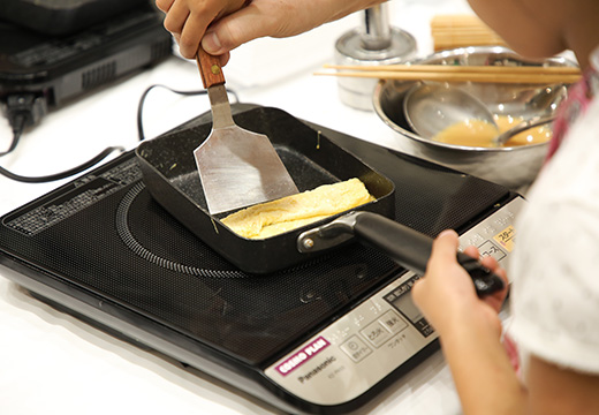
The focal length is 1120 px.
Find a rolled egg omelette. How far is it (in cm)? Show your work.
Pixel: (297, 209)
Edge pixels: (227, 226), (368, 190)
Span in pixels = √((368 - 227)² + (226 - 190)²) = 146 px
Actual span ≈ 12.0 cm
Depth = focal length × actual span / span in pixels = 1120 × 12.0 / 146 = 92.1 cm
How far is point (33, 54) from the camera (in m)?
1.215
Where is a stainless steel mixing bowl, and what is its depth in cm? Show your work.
Pixel: (498, 104)
Edge pixels: (376, 111), (551, 113)
Span in pixels = √((551 - 376)² + (113 - 111)²) = 175 px
Actual span ≈ 16.8 cm
Depth = focal length × actual span / span in pixels = 1120 × 16.8 / 175 = 107.5 cm
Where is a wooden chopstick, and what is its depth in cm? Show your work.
Pixel: (460, 74)
Edge pixels: (315, 74), (579, 76)
Span in pixels = √((579 - 315)² + (76 - 74)²) = 264 px
Actual span ≈ 25.9 cm
Depth = focal length × actual span / span in pixels = 1120 × 25.9 / 264 = 109.9 cm
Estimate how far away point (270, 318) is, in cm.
84.6
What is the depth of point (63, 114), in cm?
122.7
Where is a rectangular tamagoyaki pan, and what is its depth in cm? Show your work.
Pixel: (297, 160)
Edge pixels: (145, 183), (394, 190)
Span in pixels = √((394 - 145)² + (190 - 183)²) = 249 px
Actual span ≈ 22.2 cm
Depth = focal length × actual span / span in pixels = 1120 × 22.2 / 249 = 99.9 cm
